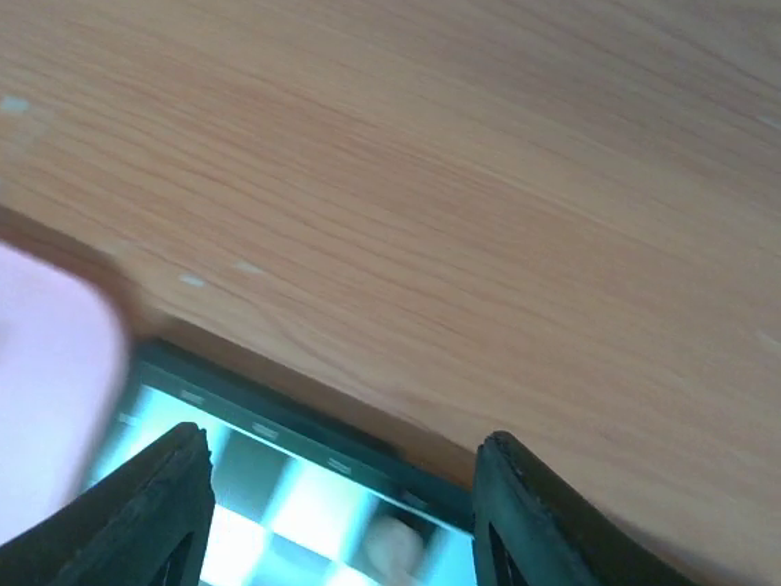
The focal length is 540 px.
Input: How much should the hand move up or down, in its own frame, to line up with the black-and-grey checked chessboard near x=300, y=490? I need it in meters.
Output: 0.098 meters down.
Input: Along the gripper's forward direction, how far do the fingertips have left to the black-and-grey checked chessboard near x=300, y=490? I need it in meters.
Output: 0.080 meters.
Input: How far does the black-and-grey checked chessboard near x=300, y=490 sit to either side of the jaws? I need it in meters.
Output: 0.018 meters to the left.
